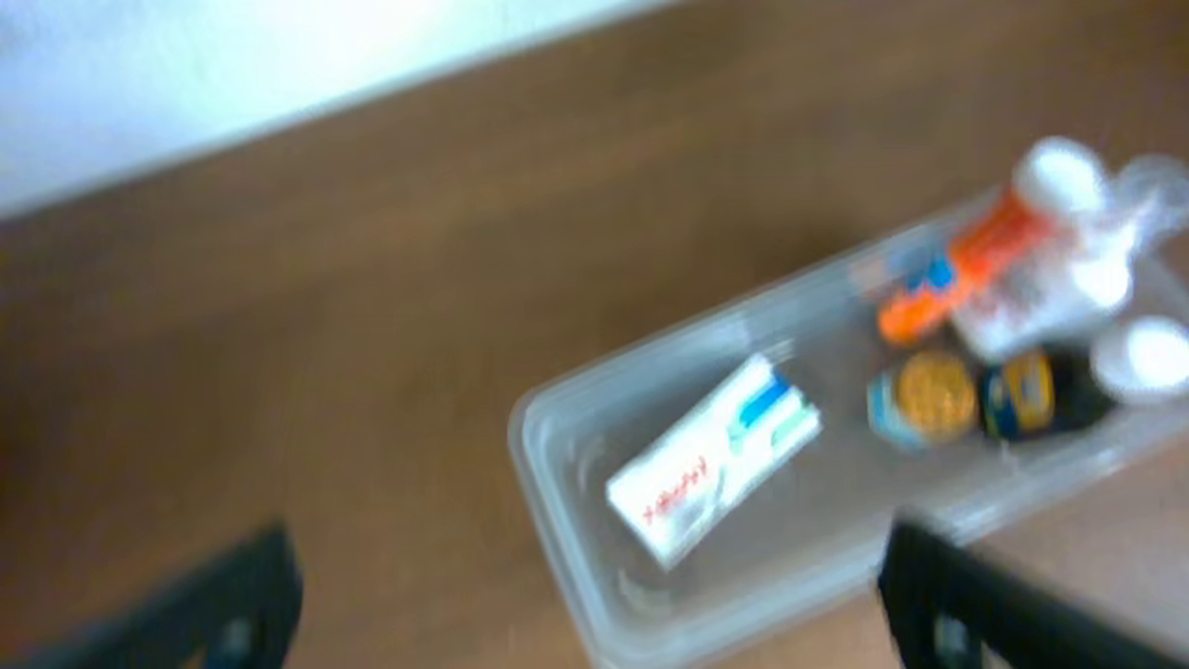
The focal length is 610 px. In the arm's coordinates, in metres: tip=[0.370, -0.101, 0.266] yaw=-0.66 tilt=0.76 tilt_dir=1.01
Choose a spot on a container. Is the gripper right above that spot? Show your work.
Container: pixel (786, 558)
Where the gripper would land: (634, 530)
Gap right in the picture: about 0.086 m
Gap up in the picture: about -0.015 m
Picture right, in the arm's axes = (cos(yaw), sin(yaw)) = (cos(-0.66), sin(-0.66)) = (0.790, -0.613)
Picture up, in the arm's axes = (-sin(yaw), cos(yaw)) = (0.613, 0.790)
Move = gap right * picture right + gap up * picture up = 0.086 * (0.790, -0.613) + (-0.015) * (0.613, 0.790) = (0.059, -0.065) m
Goal = tip + move = (0.370, -0.101) + (0.059, -0.065) = (0.429, -0.166) m
Length of the move = sqrt(0.059^2 + (-0.065)^2) = 0.088 m
Lined up (within 0.02 m)? 0.088 >= 0.02, so no
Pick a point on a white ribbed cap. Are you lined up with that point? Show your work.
White ribbed cap: pixel (1141, 350)
Where the gripper would land: (634, 530)
Gap right in the picture: about 0.235 m
Gap up in the picture: about 0.081 m
Picture right, in the arm's axes = (cos(yaw), sin(yaw)) = (cos(-0.66), sin(-0.66)) = (0.790, -0.613)
Picture up, in the arm's axes = (-sin(yaw), cos(yaw)) = (0.613, 0.790)
Move = gap right * picture right + gap up * picture up = 0.235 * (0.790, -0.613) + 0.081 * (0.613, 0.790) = (0.235, -0.080) m
Goal = tip + move = (0.370, -0.101) + (0.235, -0.080) = (0.605, -0.181) m
Length of the move = sqrt(0.235^2 + (-0.080)^2) = 0.248 m
Lined up (within 0.02 m)? 0.248 >= 0.02, so no
